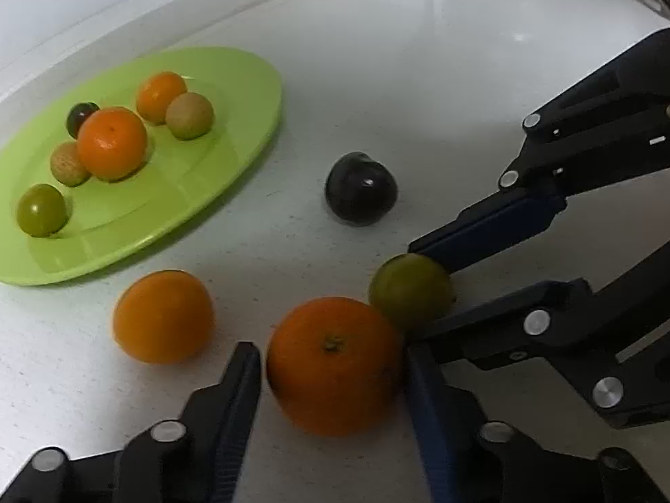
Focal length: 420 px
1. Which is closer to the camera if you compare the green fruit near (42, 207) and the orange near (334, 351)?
orange
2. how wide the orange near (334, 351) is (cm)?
3.6
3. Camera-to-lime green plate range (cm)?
18.3
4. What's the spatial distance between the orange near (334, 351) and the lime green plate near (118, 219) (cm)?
13.5
